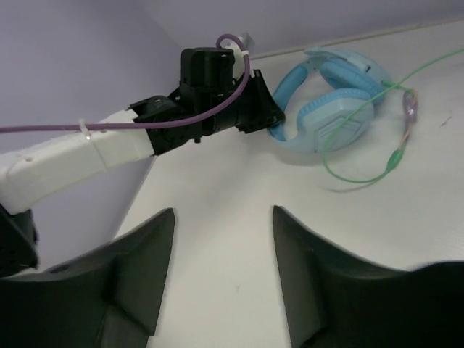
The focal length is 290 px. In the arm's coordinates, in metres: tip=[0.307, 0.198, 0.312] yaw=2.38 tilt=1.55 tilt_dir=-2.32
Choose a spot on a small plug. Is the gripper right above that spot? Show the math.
Small plug: pixel (397, 156)
Spot straight below the gripper: (370, 315)
Error right in the picture ~ 0.094 m
Error up in the picture ~ 0.188 m
Picture right, in the arm's axes = (cos(yaw), sin(yaw)) = (cos(2.38), sin(2.38)) = (-0.724, 0.690)
Picture up, in the arm's axes = (-sin(yaw), cos(yaw)) = (-0.690, -0.724)
Move = error right * picture right + error up * picture up = 0.094 * (-0.724, 0.690) + 0.188 * (-0.690, -0.724) = (-0.198, -0.071) m
Target = tip + move = (0.307, 0.198) + (-0.198, -0.071) = (0.109, 0.127) m
Distance to move = sqrt((-0.198)**2 + (-0.071)**2) = 0.210 m
Lined up (within 0.02 m)? 0.210 >= 0.02, so no
